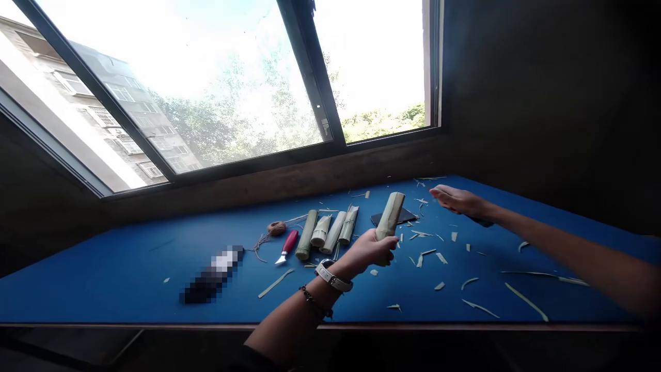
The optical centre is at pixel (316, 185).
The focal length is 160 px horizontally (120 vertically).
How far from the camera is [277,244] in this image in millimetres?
497

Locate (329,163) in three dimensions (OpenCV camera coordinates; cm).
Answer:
(6.3, -14.1, 77.2)

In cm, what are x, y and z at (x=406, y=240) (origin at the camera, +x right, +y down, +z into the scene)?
(21.5, 17.5, 38.9)

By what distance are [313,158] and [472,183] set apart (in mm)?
655

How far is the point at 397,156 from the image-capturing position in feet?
2.362

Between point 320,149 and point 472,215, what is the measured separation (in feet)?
1.985

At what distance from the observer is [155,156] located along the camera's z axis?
869 mm

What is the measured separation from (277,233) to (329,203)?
26.5 cm

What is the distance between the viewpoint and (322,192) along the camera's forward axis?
2.746ft

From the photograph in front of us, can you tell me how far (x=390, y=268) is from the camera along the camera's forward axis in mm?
326

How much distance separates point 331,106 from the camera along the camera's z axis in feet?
2.153

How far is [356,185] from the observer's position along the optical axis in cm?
79.7

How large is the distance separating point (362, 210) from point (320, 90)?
0.632m

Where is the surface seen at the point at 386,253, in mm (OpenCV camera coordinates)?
(112, 146, 260)

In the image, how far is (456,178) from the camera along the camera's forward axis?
0.669 meters

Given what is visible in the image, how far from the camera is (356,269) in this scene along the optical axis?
0.807ft

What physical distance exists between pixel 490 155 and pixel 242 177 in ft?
3.692
